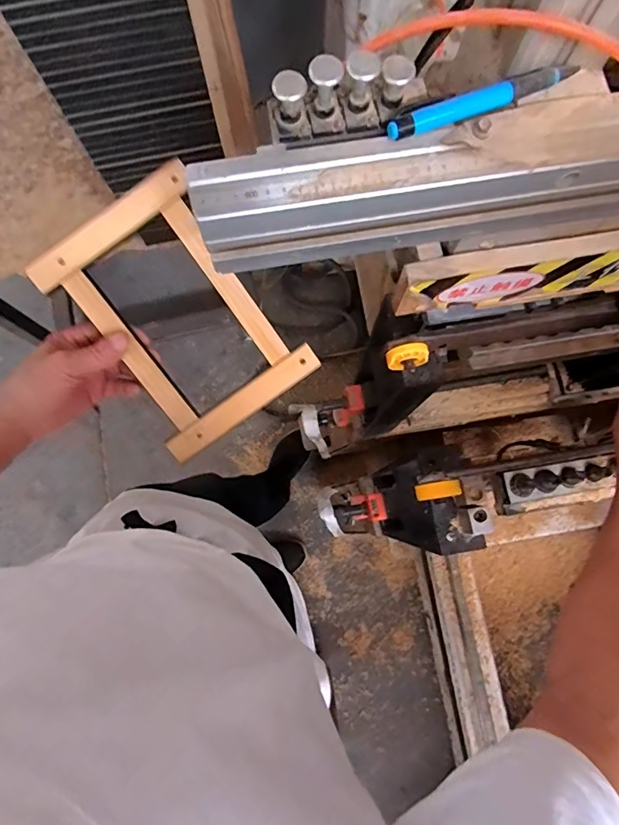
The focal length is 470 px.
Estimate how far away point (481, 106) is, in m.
0.280
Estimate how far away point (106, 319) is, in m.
0.455
